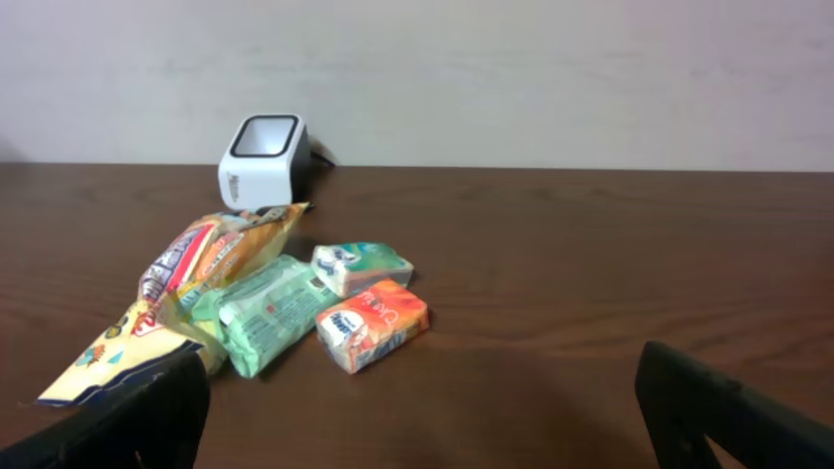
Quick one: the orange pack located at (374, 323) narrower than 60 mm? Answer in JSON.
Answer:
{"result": true}
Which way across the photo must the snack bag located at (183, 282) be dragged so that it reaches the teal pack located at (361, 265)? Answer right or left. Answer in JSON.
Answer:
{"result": "right"}
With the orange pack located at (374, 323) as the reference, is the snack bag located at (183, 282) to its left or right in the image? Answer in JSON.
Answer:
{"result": "left"}
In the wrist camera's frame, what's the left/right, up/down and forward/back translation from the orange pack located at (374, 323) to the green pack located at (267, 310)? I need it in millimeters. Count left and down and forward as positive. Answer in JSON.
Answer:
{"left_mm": 78, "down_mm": -8, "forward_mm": 8}
